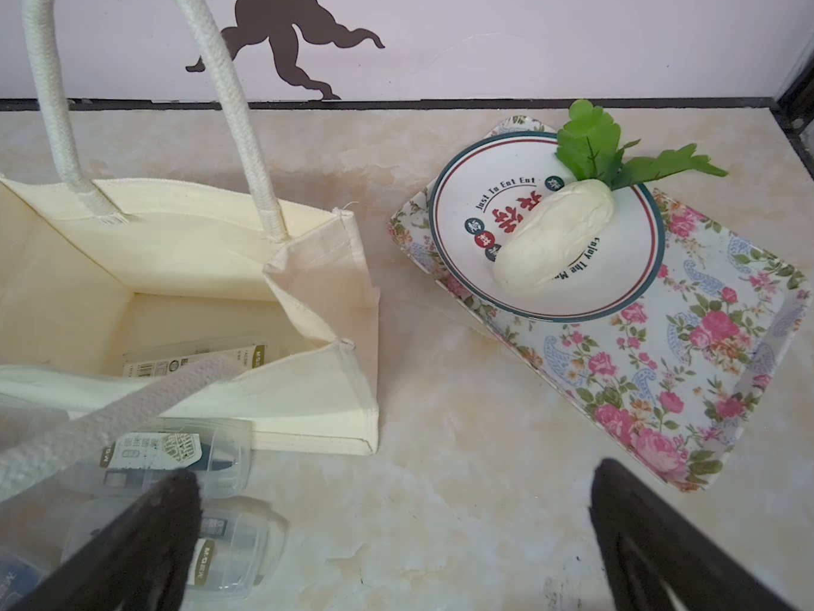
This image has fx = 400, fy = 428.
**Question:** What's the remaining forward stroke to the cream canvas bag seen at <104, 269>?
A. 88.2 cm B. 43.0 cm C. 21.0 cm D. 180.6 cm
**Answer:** C. 21.0 cm

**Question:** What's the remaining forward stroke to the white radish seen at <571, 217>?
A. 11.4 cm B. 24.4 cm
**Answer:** B. 24.4 cm

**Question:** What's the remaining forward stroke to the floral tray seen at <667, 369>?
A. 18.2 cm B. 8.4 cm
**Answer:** A. 18.2 cm

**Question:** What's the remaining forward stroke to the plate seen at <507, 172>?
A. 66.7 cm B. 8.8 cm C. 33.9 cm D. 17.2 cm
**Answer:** C. 33.9 cm

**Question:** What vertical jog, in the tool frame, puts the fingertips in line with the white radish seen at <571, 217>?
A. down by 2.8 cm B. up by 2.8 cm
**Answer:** A. down by 2.8 cm

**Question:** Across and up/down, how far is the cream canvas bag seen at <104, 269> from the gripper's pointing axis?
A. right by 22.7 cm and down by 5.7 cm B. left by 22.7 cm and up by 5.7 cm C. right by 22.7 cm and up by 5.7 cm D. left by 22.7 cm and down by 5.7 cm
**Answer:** D. left by 22.7 cm and down by 5.7 cm

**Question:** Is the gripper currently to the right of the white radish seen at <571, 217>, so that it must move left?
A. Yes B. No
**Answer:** B. No

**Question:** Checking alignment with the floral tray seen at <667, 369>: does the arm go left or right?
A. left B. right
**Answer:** B. right

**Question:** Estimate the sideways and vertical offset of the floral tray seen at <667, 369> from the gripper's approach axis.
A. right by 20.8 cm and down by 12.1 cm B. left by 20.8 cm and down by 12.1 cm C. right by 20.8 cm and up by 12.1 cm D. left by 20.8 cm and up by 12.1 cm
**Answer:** A. right by 20.8 cm and down by 12.1 cm

